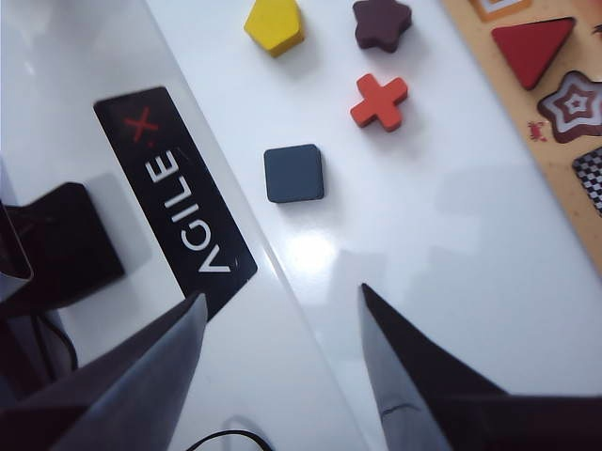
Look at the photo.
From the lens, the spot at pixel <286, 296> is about 0.28 m away.
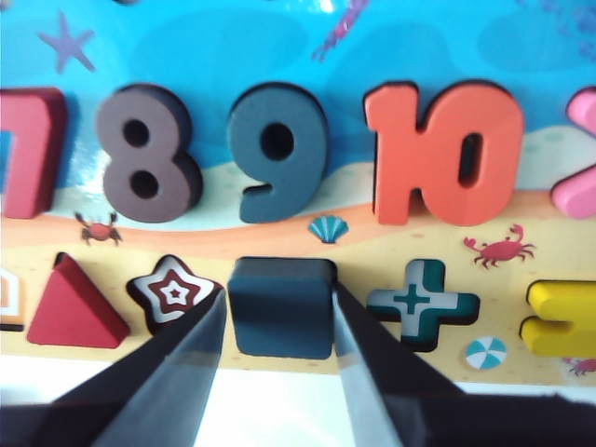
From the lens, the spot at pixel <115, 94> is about 0.12 m away.
